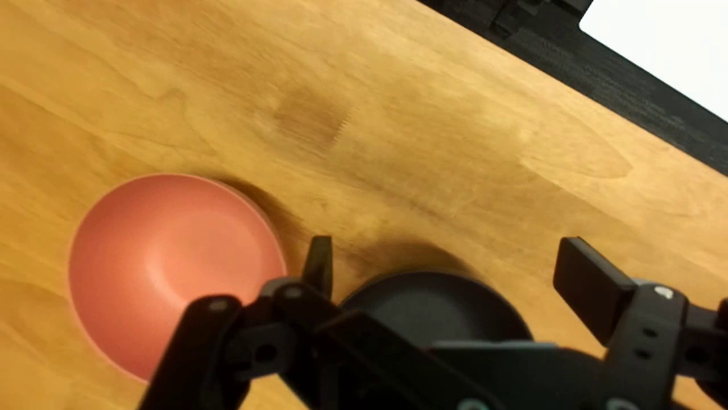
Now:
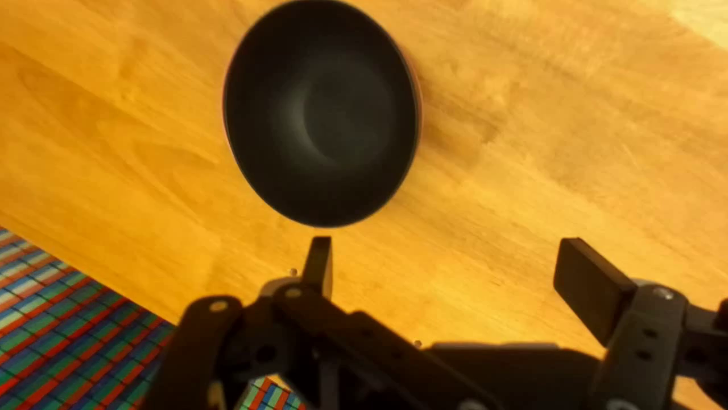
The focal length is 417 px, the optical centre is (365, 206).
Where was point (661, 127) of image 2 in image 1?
[525, 265]
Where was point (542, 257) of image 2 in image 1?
hidden
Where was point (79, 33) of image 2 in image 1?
out of view
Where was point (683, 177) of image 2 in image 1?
[551, 313]
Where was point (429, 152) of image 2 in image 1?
hidden
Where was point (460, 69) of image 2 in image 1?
[330, 207]
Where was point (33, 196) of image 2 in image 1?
out of view
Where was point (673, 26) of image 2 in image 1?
[524, 172]
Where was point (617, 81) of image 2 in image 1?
[480, 221]
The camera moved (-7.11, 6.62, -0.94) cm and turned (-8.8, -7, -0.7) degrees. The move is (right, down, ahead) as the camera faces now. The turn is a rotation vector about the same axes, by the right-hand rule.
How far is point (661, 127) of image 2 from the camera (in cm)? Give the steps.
Match in image 1: (525, 265)
Lens distortion: small
Corrected for the turn = (525, 265) rotated by (8.8, 7, 0.7) degrees = (584, 204)
Disparity in x = 584 - 661 = -77 px
Pixels from centre = 584 - 365 = 219 px
Depth = (focal length * move right - pixels from centre * move ahead) / disparity = (417 * (-7.11) - 219 * (-0.94)) / (-77) = (-2964.87 - (-205.86)) / (-77) = -2759.01 / (-77) = 35.8 cm
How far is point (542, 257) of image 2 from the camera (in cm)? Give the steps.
Match in image 1: hidden, so can't triangulate
Depth: about 41.4 cm
